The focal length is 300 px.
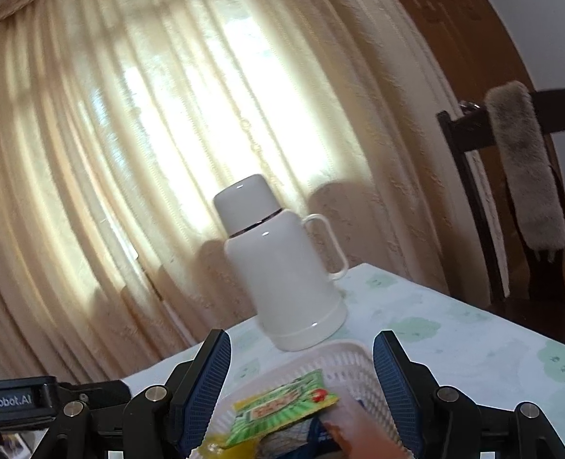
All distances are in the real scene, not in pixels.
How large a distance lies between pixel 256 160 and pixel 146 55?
0.562 meters

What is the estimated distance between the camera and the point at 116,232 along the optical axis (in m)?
0.855

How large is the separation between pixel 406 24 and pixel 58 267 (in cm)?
160.5

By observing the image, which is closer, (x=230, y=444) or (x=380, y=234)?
(x=230, y=444)

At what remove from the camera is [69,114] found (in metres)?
0.793

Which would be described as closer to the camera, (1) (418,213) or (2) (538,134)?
(2) (538,134)

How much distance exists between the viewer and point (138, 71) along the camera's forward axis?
84.1 cm

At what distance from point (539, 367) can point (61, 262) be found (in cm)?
123.4

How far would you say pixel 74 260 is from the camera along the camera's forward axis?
0.897 metres

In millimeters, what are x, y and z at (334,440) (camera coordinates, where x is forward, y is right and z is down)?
(172, 35, 150)

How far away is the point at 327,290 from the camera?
0.403m

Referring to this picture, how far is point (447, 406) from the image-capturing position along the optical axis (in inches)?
2.39

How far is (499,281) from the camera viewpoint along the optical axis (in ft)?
2.182

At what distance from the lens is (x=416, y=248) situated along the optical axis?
105.5cm

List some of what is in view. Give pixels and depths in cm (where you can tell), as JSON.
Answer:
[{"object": "cream slotted basket", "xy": [348, 355], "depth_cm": 23.7}, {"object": "tall white thermos jug", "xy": [285, 268], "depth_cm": 38.3}, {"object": "orange-brown packet", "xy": [365, 445], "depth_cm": 14.7}, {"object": "dark wooden chair", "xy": [564, 111]}, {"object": "green snack packet", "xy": [285, 406], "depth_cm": 18.5}]

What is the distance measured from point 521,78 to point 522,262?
3.835ft

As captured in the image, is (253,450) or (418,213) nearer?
(253,450)

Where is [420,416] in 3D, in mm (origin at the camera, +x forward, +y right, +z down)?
(62, 37, 49)
